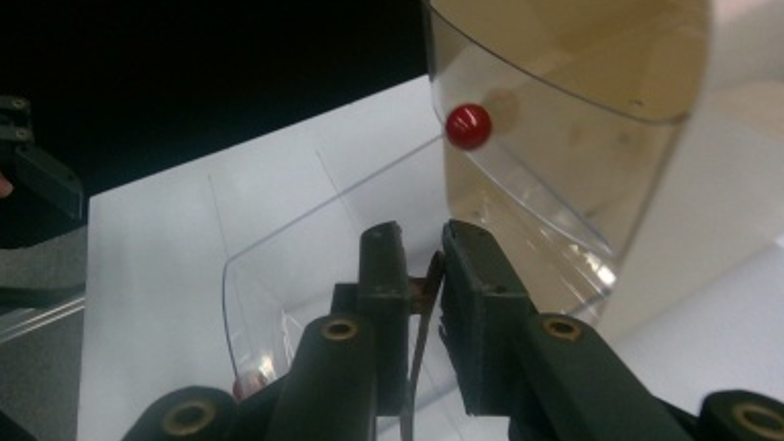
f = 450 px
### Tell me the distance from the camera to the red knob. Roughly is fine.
0.16 metres

